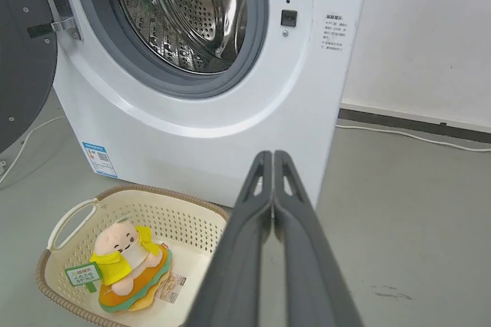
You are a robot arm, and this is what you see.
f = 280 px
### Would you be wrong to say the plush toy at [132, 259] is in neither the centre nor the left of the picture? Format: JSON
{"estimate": "yes"}

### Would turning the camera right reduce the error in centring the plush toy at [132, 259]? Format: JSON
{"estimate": "no"}

